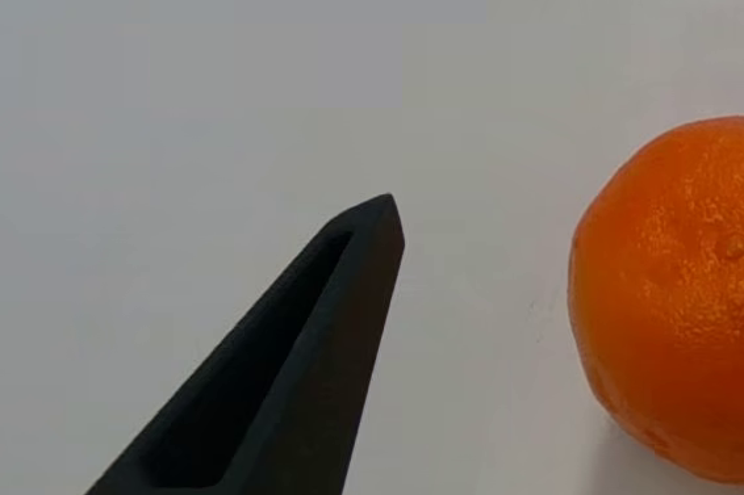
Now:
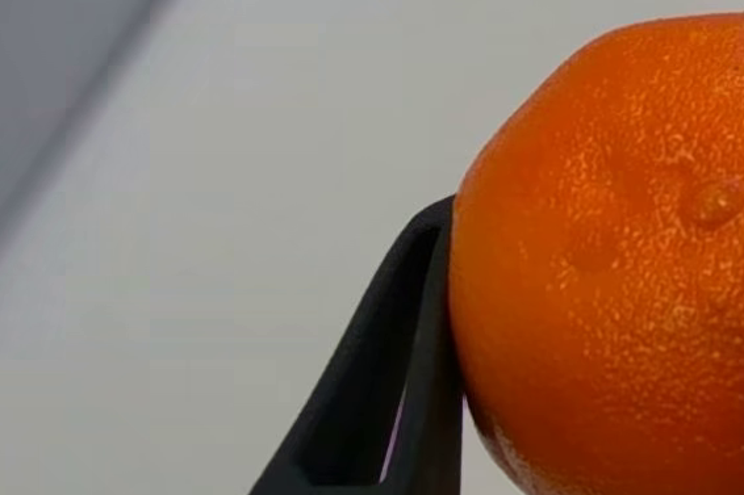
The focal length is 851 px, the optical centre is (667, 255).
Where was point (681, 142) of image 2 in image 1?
moved
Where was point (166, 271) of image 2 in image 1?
out of view
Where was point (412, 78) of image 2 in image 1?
[163, 33]
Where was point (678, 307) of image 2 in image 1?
moved
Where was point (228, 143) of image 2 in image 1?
out of view
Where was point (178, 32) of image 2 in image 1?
out of view
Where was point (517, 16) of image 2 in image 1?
out of view
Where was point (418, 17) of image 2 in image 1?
out of view
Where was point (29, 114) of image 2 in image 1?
out of view
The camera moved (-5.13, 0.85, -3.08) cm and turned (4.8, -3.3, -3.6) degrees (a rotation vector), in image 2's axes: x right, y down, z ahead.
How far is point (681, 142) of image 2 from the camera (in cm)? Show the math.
Same point in image 1: it moved, so can't triangulate
Depth ≈ 8.6 cm
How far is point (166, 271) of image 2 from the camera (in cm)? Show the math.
Same point in image 1: out of view, so can't triangulate
Depth ≈ 31.2 cm
